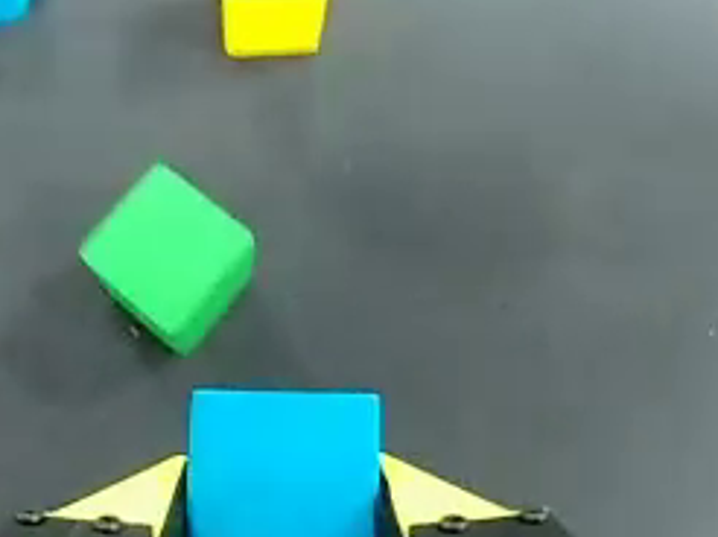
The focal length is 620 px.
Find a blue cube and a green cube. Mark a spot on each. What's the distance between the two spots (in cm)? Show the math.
Blue cube: at (281, 459), depth: about 9.3 cm
Green cube: at (170, 255), depth: about 14.0 cm
Difference in the image plane: about 4.0 cm
Depth difference = 14.0 - 9.3 = 4.7 cm
Distance = sqrt(difference in the image plane^2 + depth difference^2) = sqrt(4.0^2 + 4.7^2) = 6.2 cm
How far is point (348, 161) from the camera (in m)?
0.18
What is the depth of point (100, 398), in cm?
15.6
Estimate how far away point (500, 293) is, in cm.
17.2
